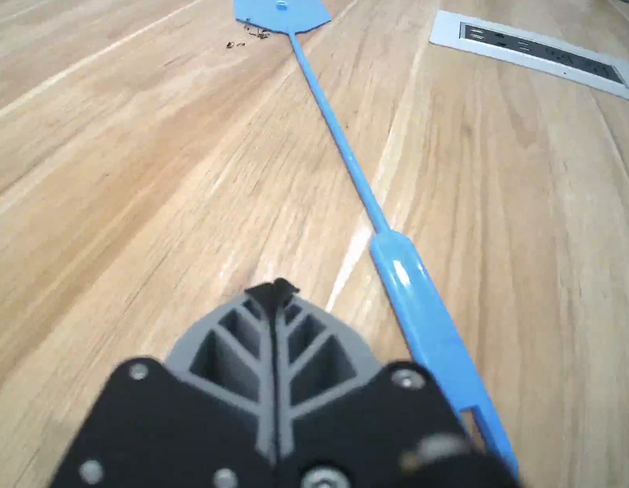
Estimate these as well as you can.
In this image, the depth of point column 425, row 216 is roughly 0.206 meters.
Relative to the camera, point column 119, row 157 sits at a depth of 0.211 meters.
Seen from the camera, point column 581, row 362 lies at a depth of 0.160 meters.
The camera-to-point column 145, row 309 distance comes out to 0.154 meters.
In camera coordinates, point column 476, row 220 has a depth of 0.208 meters.
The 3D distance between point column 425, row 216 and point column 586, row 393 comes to 0.107 meters.
